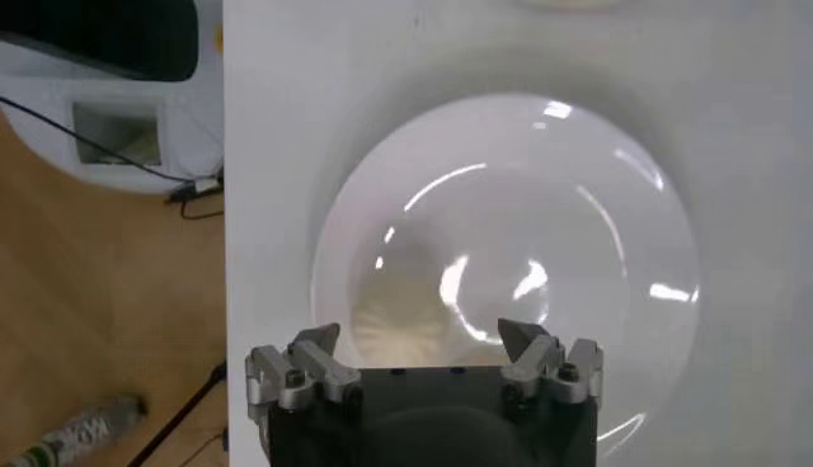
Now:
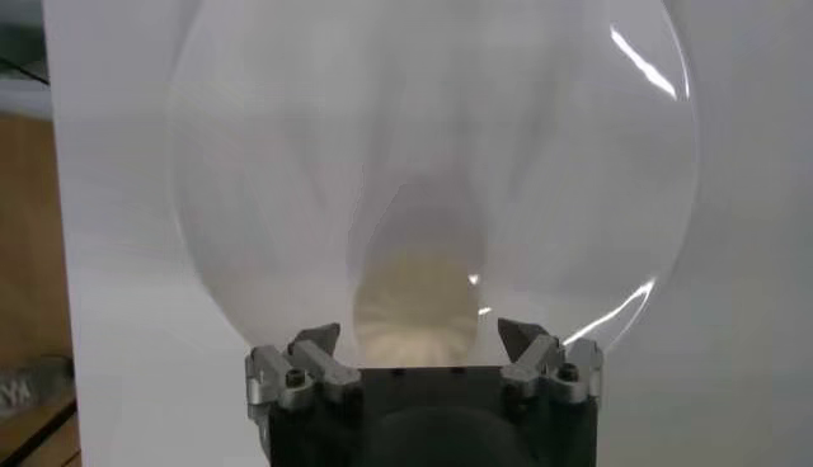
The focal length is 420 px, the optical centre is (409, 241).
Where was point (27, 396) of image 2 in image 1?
[105, 433]
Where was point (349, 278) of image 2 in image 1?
hidden
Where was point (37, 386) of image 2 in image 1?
[112, 423]
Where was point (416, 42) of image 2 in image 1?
[486, 201]
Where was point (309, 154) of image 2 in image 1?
[406, 282]
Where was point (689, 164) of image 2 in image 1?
[696, 290]
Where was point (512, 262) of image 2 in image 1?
hidden
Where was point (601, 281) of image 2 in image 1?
[630, 377]
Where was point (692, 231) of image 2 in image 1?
[703, 336]
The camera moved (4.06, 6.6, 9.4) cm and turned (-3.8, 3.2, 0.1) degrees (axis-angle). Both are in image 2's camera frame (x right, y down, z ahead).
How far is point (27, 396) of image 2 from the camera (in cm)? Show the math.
Match in image 1: (105, 433)
Lens distortion: small
Without the rotation = (105, 433) rotated by (3.8, -3.2, -0.1) degrees = (77, 408)
Parallax in x = 77 - 27 = 50 px
Pixels from centre = 77 - 409 = -332 px
Depth = (focal length * move right - pixels from centre * move ahead) / parallax = (420 * 4.06 - (-332) * 9.4) / 50 = (1705.2 - (-3120.8)) / 50 = 4826 / 50 = 96.5 cm
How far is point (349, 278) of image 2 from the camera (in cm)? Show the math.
Match in image 1: hidden, so can't triangulate
Depth: about 27.5 cm
